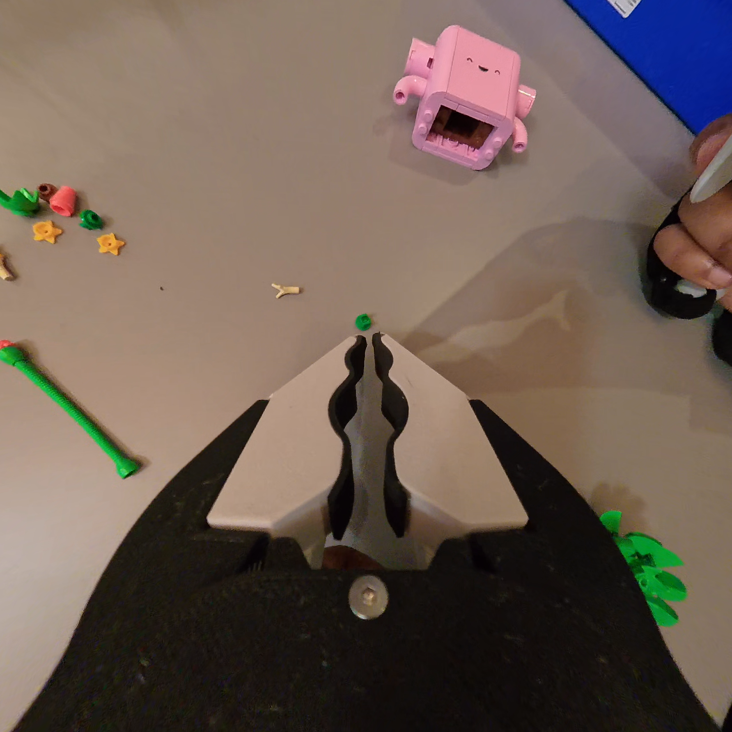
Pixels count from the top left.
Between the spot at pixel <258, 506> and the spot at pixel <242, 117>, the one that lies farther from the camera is the spot at pixel <242, 117>.
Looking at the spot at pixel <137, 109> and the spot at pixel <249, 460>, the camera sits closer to the spot at pixel <249, 460>.
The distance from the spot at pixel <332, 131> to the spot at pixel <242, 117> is 1.8 inches.
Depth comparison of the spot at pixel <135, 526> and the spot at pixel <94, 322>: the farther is the spot at pixel <94, 322>.
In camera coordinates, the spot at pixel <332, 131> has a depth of 7.3 inches.
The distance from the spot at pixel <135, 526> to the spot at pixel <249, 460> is 0.9 inches.
